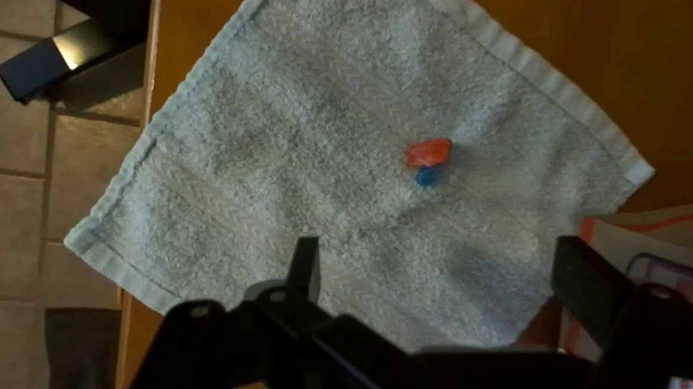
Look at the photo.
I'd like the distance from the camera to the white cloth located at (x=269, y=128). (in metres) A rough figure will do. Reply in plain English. Estimated at 0.22 meters.
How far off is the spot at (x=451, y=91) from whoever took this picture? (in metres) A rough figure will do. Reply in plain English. It's about 0.23 meters away.
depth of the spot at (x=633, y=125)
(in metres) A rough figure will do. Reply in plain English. I'd estimate 0.25 meters.
